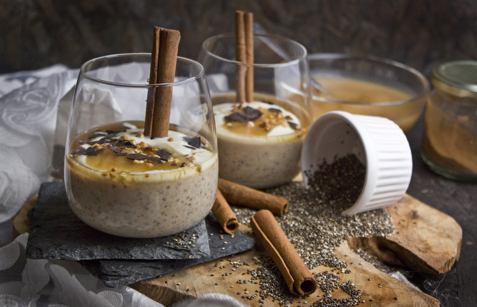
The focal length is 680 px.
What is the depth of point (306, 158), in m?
0.49
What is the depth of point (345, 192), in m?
0.47
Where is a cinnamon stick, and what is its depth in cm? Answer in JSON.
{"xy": [158, 77], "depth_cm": 38.3}
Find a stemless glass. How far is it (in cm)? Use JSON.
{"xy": [139, 176], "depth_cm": 36.9}
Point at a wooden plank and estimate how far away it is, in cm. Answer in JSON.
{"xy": [401, 247], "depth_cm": 43.1}
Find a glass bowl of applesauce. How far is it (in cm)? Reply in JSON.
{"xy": [366, 87], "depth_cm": 62.2}
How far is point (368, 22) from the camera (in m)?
0.71
